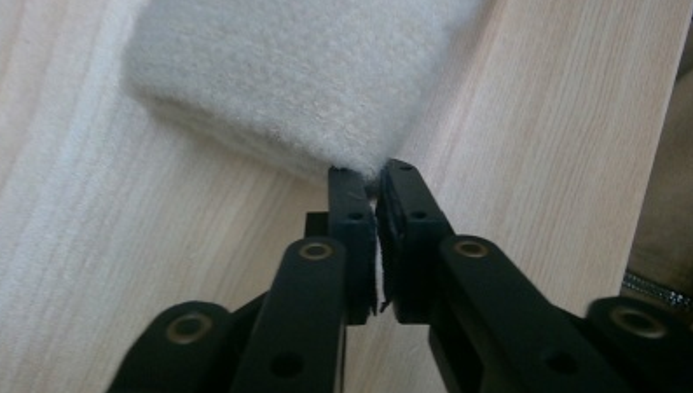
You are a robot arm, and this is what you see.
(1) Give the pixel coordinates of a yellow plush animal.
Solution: I don't see any yellow plush animal in this image.
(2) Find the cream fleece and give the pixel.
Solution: 295,68
